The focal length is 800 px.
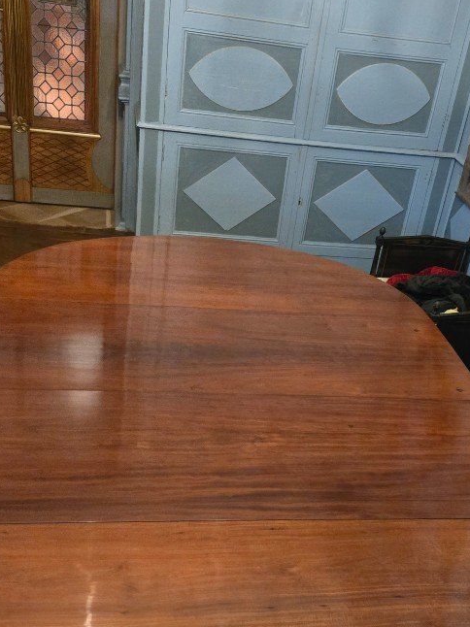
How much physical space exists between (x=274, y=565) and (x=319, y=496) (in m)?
0.23

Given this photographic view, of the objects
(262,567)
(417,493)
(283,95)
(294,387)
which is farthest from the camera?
(283,95)

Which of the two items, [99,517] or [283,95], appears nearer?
[99,517]

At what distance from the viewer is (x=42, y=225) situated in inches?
202

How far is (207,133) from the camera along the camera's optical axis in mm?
4563

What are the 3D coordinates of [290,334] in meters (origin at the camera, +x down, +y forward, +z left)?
(0.06, 2.15, -0.15)

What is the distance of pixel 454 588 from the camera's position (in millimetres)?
1293

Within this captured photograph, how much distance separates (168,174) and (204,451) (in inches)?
129

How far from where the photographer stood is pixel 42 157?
5.36 meters

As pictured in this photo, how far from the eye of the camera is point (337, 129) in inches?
181

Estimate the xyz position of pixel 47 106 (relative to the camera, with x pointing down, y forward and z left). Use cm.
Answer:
(-126, 524, 116)

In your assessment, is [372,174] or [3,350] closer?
[3,350]

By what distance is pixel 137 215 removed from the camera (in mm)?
4812

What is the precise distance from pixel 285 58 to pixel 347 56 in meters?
0.33

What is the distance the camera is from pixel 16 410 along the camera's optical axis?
1.66 meters

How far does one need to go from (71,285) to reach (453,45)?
3.08 m

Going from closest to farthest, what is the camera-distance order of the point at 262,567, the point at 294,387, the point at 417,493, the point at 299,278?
1. the point at 262,567
2. the point at 417,493
3. the point at 294,387
4. the point at 299,278

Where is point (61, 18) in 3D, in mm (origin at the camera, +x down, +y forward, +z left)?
(-1706, 5030, 1009)

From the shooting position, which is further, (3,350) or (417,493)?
(3,350)

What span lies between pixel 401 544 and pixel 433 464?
0.30 metres

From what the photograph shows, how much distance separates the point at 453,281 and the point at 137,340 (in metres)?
2.17

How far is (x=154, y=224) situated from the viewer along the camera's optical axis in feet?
15.8

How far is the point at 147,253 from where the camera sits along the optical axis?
8.29ft
